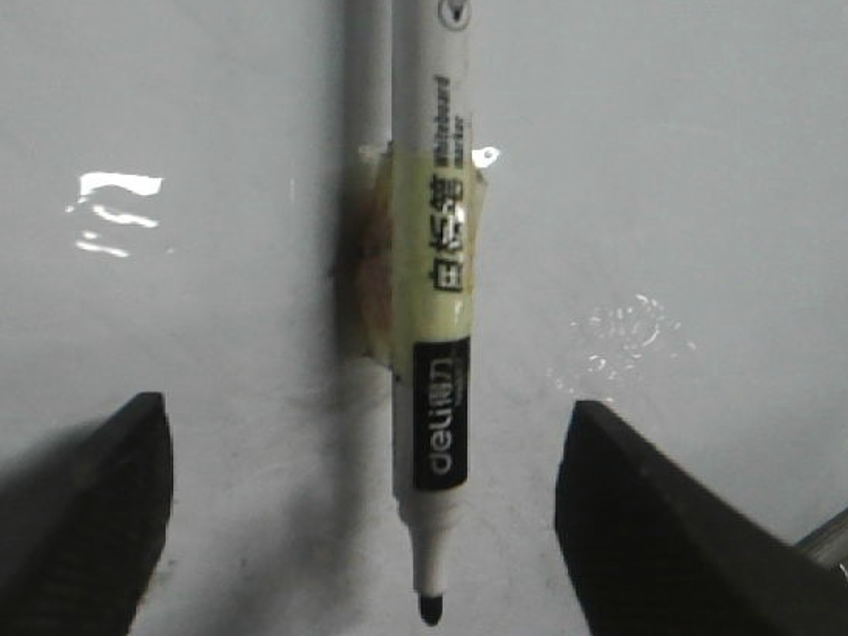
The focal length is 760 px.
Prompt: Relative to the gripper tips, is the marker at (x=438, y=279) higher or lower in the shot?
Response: Higher.

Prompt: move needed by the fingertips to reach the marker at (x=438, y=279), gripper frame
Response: 1.2 centimeters right, 1.8 centimeters up, 2.3 centimeters forward.

